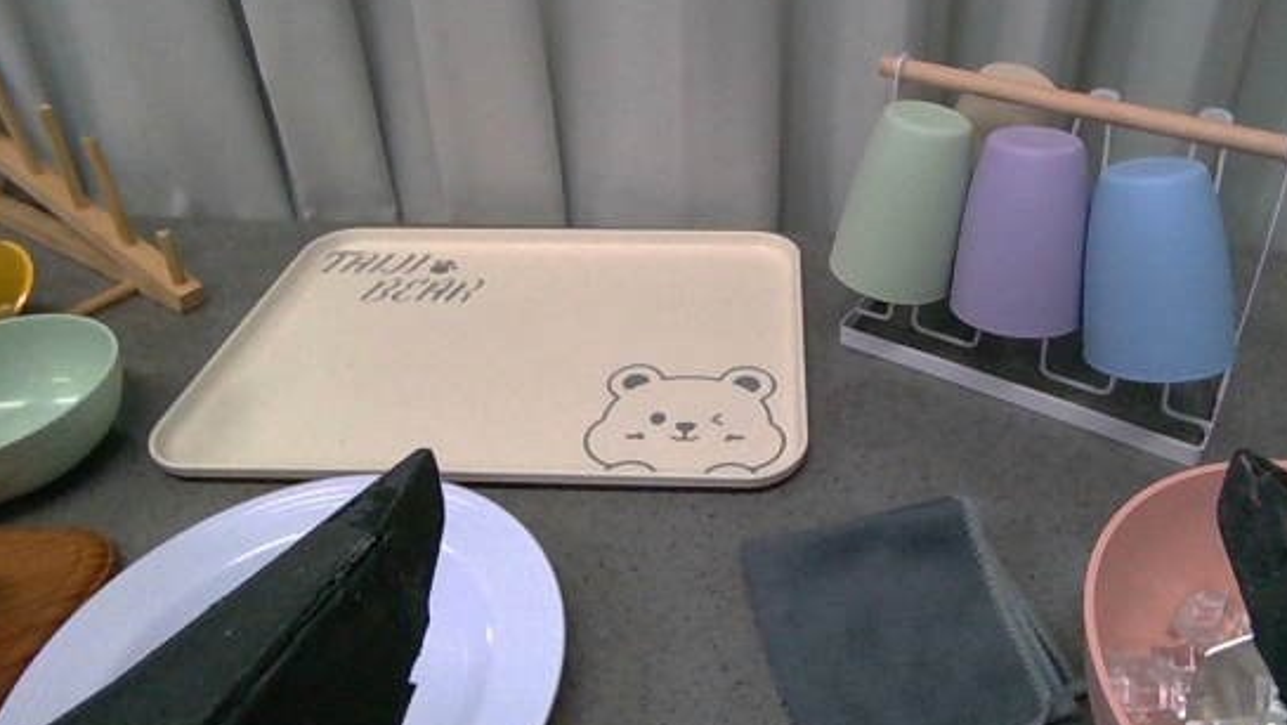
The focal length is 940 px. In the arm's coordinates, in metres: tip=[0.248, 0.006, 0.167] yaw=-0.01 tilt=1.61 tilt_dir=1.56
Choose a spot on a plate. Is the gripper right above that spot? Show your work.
Plate: at (487, 626)
Spot straight below the gripper: below the picture
Gap right in the picture ≈ -0.124 m
Gap up in the picture ≈ 0.213 m
Picture right, in the arm's axes = (cos(yaw), sin(yaw)) = (cos(-0.01), sin(-0.01)) = (1.000, -0.010)
Picture up, in the arm's axes = (-sin(yaw), cos(yaw)) = (0.010, 1.000)
Move = gap right * picture right + gap up * picture up = -0.124 * (1.000, -0.010) + 0.213 * (0.010, 1.000) = (-0.122, 0.214) m
Target = tip + move = (0.248, 0.006) + (-0.122, 0.214) = (0.126, 0.220) m
Distance to move = sqrt((-0.122)^2 + 0.214^2) = 0.246 m
Lined up (within 0.02 m)? 0.246 >= 0.02, so no
